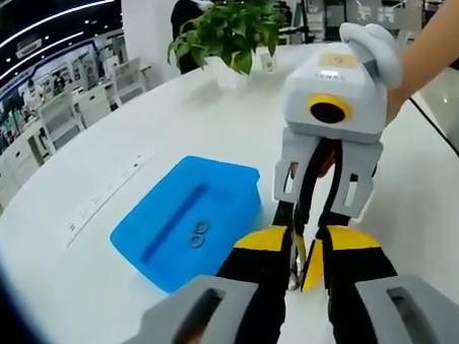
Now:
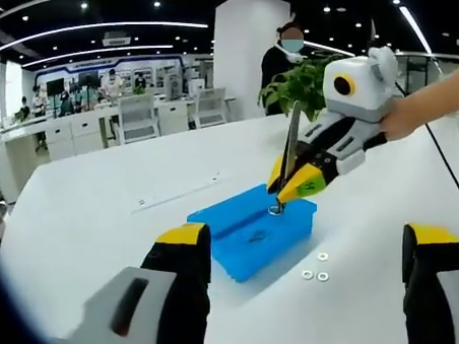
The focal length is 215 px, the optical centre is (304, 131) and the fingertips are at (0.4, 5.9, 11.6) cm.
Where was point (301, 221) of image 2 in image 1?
[244, 194]
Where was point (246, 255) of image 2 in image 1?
[188, 260]
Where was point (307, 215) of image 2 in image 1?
[249, 185]
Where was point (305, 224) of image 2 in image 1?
[250, 197]
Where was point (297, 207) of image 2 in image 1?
[234, 177]
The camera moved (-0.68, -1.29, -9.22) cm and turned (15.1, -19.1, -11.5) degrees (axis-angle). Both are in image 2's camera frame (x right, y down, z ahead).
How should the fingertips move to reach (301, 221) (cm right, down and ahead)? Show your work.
Same point in image 1: (244, 194)
Lens distortion: too large to triangulate
Depth ~ 29.1 cm
Right of the camera ~ -0.5 cm
Down from the camera ~ 13.1 cm
Offset = (right, down, depth) - fingertips = (-0.5, 13.1, 29.1) - (0.4, 5.9, 11.6) = (-0.9, 7.2, 17.5) cm
Would the fingertips close on that exact spot? no
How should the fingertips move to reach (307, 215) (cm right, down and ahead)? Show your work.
Same point in image 1: (249, 185)
Lens distortion: too large to triangulate
Depth ~ 29.9 cm
Right of the camera ~ 0.3 cm
Down from the camera ~ 12.4 cm
Offset = (right, down, depth) - fingertips = (0.3, 12.4, 29.9) - (0.4, 5.9, 11.6) = (-0.1, 6.5, 18.3) cm
Would the fingertips close on that exact spot? no
